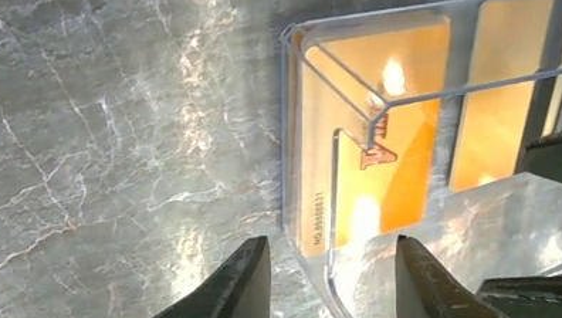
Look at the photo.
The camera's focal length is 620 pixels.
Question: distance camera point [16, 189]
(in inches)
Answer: 7.7 in

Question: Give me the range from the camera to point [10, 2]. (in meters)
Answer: 0.167 m

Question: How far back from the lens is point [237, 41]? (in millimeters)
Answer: 198 mm

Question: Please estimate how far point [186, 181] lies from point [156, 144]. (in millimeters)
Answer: 19 mm

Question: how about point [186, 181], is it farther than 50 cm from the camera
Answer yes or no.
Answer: No

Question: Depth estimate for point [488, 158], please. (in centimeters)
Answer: 27.2 cm

